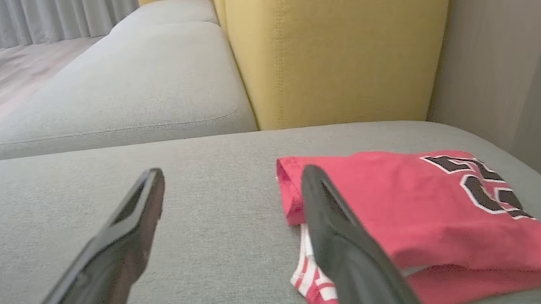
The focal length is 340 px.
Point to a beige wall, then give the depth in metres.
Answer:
(503,12), 0.516 metres

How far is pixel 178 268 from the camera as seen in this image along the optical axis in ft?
0.90

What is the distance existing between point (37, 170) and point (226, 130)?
345 millimetres

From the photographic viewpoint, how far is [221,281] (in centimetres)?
26.6

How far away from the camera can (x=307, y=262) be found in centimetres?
27.6

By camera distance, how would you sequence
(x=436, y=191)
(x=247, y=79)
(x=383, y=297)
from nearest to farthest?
(x=383, y=297) → (x=436, y=191) → (x=247, y=79)

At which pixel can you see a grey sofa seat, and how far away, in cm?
[214, 205], 34.2 cm

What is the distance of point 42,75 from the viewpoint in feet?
7.29

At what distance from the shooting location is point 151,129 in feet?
2.09

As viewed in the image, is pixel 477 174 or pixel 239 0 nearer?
pixel 477 174

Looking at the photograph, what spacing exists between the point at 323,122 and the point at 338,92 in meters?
0.06

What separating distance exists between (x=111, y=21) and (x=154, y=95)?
335.5 centimetres

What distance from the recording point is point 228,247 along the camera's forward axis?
11.61 inches

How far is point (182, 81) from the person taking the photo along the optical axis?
30.29 inches

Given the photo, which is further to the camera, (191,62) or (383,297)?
(191,62)

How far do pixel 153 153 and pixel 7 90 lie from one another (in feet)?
7.19

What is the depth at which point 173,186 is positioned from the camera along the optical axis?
37.4cm

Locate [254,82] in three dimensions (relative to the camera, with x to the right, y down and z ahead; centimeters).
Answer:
(-3.6, -14.8, 72.3)

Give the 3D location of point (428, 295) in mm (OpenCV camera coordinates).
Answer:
(109, 100, 249)
